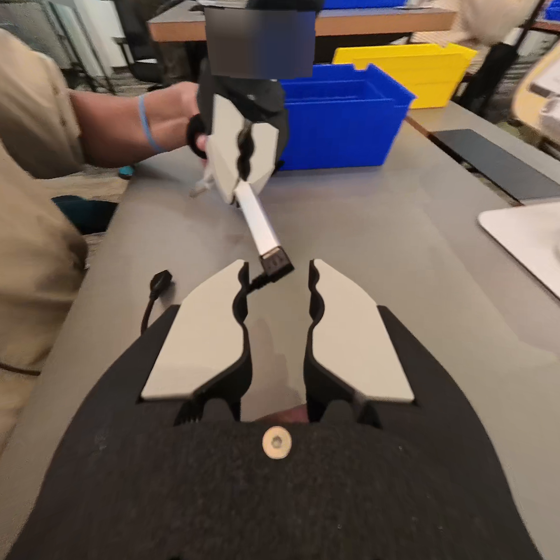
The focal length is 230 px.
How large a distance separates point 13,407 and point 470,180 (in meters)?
0.639

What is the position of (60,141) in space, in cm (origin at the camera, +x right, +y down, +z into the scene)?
(-30.1, -19.0, 32.2)

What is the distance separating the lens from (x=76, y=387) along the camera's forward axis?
201mm

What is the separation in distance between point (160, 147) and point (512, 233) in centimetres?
49.3

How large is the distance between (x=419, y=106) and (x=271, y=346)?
71.6cm

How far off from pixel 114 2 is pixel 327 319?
280.7 centimetres

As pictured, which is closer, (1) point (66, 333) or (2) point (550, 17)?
(1) point (66, 333)

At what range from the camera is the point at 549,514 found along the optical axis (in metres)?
0.150

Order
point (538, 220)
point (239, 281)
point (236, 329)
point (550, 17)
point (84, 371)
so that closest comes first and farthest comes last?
1. point (236, 329)
2. point (239, 281)
3. point (84, 371)
4. point (538, 220)
5. point (550, 17)

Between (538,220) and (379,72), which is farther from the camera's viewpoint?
(379,72)

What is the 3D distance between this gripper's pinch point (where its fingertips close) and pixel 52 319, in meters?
0.293

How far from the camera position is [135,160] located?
0.375 meters

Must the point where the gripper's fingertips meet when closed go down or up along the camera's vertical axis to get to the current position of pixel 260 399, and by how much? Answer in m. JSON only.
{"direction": "down", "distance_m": 0.108}

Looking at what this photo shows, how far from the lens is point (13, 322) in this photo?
23.4 cm

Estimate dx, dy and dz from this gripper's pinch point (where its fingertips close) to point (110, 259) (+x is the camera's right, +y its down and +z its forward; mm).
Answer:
(-209, -16, 148)

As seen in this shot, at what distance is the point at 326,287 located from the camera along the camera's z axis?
102 mm

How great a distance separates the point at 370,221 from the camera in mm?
329

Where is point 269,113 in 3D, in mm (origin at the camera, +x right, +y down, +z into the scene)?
(-10, -161, 228)

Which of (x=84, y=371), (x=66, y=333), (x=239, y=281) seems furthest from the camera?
(x=66, y=333)

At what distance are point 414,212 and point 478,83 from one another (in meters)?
1.235

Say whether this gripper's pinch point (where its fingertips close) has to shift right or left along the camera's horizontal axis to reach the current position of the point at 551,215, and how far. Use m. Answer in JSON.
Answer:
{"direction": "right", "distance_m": 0.375}

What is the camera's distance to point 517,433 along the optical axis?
176 mm

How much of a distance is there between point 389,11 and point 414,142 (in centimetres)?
44.1

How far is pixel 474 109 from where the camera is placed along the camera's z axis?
1.074m

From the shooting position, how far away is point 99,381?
6.5 centimetres

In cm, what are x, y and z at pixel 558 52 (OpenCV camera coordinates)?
(28.1, -23.0, 23.7)

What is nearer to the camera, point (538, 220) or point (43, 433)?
point (43, 433)
